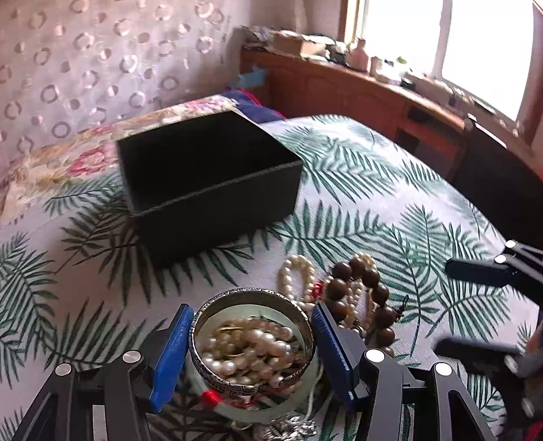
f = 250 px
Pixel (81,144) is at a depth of 89.7 cm.
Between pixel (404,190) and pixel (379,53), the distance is 158.5 cm.
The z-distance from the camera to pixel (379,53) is 126.8 cm.
